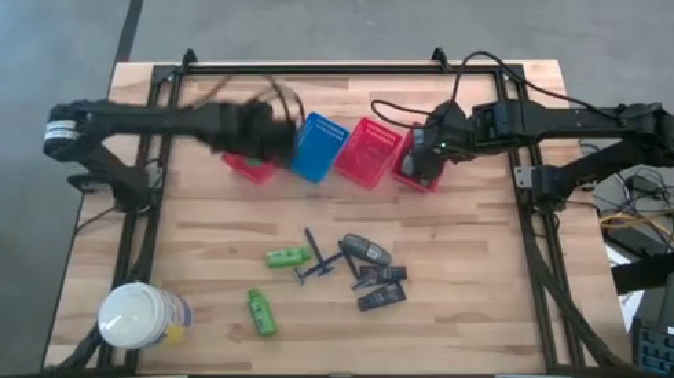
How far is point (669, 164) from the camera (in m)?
0.682
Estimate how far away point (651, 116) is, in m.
0.647
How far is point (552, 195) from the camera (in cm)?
88.5
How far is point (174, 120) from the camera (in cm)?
69.2
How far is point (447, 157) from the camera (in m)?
0.845
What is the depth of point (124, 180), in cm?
86.3
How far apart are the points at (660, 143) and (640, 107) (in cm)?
6.1
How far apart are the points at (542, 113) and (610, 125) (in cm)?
9.4
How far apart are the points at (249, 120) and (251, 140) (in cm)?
4.0
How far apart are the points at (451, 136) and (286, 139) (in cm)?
28.0
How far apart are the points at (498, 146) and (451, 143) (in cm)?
7.3
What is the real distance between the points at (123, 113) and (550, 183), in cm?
80.5
